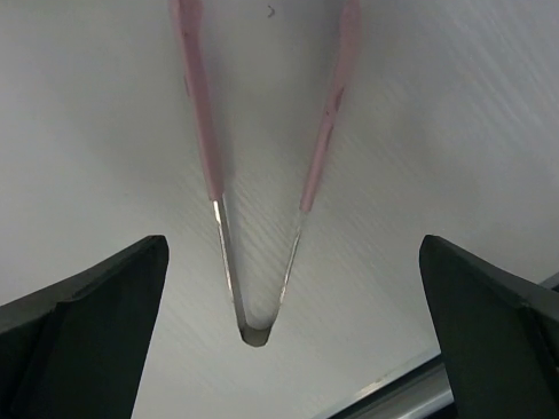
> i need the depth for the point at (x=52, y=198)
The z-distance from the camera to the point at (x=52, y=198) is 9.7 in.
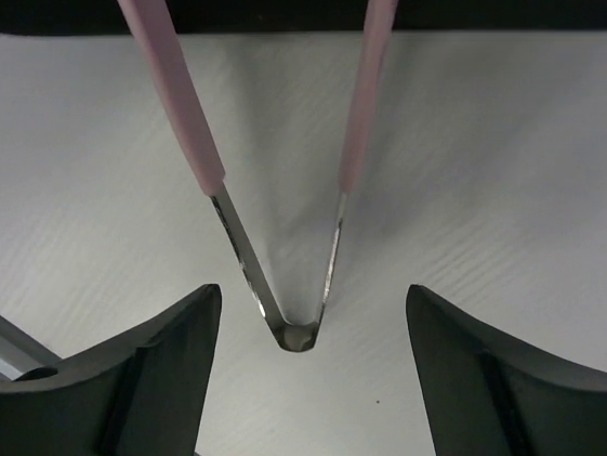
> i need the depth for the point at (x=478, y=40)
The z-distance from the camera to the point at (x=478, y=40) is 5.4 in.
